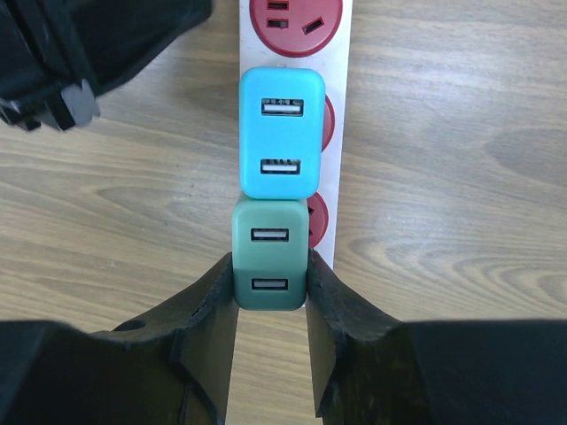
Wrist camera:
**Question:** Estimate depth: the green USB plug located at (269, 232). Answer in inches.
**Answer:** 4.9 in

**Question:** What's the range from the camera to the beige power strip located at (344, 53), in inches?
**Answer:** 5.6 in

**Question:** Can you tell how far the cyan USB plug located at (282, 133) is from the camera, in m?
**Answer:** 0.119 m

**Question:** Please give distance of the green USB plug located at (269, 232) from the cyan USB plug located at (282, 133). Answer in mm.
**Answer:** 35 mm

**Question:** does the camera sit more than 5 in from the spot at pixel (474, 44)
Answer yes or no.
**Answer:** yes

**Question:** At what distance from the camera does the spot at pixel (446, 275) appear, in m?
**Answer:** 0.203 m

